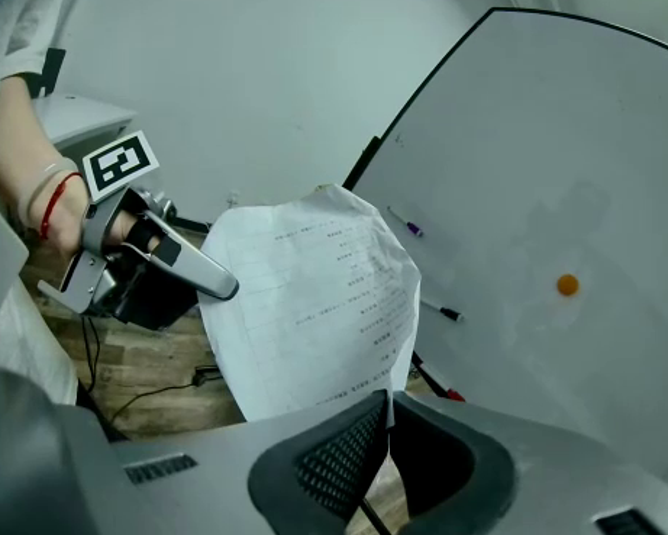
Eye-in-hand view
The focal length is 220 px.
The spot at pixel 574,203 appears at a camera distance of 20.9cm.
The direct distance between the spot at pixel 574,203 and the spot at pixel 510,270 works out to 15.5cm.
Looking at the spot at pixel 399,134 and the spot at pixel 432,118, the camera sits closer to the spot at pixel 432,118.
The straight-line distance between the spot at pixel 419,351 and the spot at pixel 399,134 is 54.7cm.
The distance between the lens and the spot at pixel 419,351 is 39.5cm.
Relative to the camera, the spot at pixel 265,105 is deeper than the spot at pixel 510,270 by 123.3cm.
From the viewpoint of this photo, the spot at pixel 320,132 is 174.4cm away.
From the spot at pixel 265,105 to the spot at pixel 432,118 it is 158.1cm.
